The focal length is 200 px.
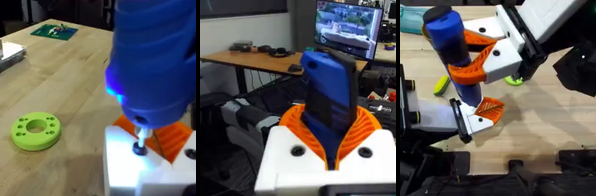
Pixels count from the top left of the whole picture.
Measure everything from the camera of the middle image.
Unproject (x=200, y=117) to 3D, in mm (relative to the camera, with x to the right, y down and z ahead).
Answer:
(-829, 166, 1850)

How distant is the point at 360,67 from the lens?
1775mm

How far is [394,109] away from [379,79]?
7.355 ft

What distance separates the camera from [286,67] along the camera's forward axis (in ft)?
6.24

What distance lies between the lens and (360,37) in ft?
4.80

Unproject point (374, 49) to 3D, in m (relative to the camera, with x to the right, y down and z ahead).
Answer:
(0.569, -0.358, 1.410)

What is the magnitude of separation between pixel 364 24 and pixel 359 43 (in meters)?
0.14

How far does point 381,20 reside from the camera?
1.30m

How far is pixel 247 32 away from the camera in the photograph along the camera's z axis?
3.00m

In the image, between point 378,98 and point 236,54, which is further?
point 236,54

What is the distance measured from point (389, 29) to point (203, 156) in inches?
115.14

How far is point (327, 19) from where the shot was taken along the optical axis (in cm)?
166.5

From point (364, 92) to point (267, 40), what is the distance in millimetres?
1811

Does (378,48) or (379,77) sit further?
(379,77)

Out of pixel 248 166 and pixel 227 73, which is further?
pixel 227 73

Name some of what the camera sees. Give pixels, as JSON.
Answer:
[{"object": "screwdriver", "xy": [327, 92]}]

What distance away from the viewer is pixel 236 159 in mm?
2160

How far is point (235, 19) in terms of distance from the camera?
2.79 meters
